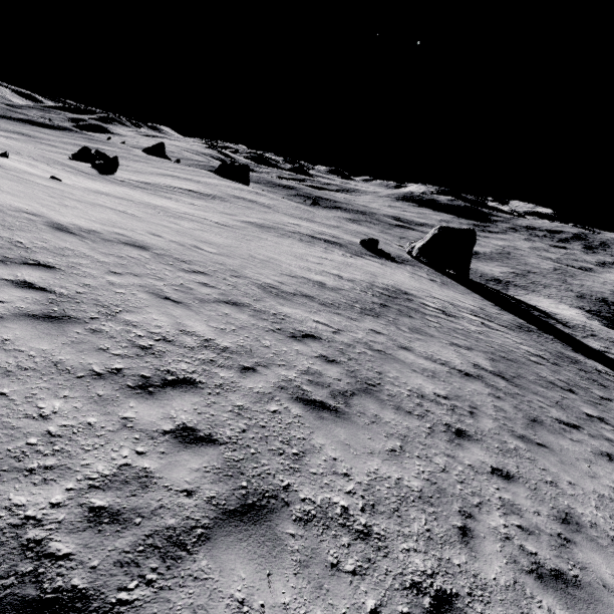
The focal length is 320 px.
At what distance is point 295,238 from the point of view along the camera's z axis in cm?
2899

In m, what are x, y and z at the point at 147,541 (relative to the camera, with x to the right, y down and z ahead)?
(-1.39, 2.05, 2.81)

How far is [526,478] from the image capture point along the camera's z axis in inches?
254

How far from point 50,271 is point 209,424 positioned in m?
4.75

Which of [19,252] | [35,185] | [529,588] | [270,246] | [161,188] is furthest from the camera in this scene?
[161,188]

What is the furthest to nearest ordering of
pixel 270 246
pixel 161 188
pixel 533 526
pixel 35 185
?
1. pixel 161 188
2. pixel 270 246
3. pixel 35 185
4. pixel 533 526

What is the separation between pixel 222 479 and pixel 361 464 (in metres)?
2.22

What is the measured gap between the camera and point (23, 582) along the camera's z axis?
88.3 inches

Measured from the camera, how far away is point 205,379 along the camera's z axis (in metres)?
5.14

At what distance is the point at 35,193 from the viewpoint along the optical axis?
11.8 metres

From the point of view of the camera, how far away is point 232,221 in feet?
92.6

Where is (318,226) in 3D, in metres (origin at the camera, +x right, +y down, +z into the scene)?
(1.57, -11.06, 44.00)

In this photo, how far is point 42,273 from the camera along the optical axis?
608cm

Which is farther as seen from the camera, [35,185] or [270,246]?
[270,246]

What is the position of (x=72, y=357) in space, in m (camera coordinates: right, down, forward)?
(-3.17, 0.69, 4.35)

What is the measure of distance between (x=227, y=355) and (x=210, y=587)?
3.74m

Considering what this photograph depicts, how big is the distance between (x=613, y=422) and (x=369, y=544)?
1366cm

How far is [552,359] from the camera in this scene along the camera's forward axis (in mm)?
18496

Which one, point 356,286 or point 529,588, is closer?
point 529,588

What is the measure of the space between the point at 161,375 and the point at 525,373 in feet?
47.2

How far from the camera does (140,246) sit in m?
10.3

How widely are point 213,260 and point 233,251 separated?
11.5 ft

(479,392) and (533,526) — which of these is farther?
(479,392)
